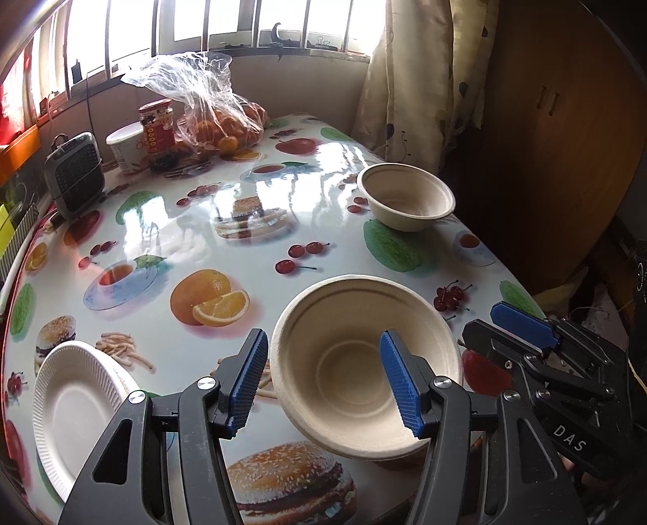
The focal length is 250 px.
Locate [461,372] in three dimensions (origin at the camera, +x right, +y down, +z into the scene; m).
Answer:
(0.096, 0.070, 0.141)

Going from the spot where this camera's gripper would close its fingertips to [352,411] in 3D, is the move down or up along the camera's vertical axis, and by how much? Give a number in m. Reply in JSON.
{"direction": "down", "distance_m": 0.067}

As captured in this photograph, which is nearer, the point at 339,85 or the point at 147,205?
the point at 147,205

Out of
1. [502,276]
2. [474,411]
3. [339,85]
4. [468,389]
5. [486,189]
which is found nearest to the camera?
[474,411]

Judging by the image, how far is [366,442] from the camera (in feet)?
0.378

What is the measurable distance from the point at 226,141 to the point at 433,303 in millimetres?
433

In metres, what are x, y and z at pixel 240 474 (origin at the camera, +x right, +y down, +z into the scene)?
(-0.058, 0.144, 0.125)

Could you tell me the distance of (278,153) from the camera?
1.419ft

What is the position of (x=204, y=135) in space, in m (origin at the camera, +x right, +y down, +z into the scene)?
(-0.221, -0.255, 0.380)

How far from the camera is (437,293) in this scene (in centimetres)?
25.1

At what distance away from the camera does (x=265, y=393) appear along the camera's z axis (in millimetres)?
170

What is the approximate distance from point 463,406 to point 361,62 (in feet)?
2.902

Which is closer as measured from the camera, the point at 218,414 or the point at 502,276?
the point at 218,414

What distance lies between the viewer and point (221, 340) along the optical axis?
193mm

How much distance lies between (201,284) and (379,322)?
0.172 meters

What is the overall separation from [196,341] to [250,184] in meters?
0.249

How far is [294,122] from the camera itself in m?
0.547

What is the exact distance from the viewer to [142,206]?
0.296 m

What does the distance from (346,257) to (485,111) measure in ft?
3.122

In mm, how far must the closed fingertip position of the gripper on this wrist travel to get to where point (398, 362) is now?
53

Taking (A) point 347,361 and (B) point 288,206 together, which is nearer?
(A) point 347,361

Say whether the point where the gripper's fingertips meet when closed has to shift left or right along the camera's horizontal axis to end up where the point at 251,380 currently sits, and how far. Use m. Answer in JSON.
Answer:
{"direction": "left", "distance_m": 0.028}

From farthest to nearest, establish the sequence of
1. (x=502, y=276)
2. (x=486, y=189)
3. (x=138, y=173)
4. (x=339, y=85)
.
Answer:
(x=486, y=189)
(x=339, y=85)
(x=138, y=173)
(x=502, y=276)

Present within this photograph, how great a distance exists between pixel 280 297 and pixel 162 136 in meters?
0.369

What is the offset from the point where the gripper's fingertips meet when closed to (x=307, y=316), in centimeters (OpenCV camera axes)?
(-1.0, -0.4, 3.7)

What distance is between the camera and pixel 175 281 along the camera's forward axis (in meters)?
0.224

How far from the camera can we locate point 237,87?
502 mm
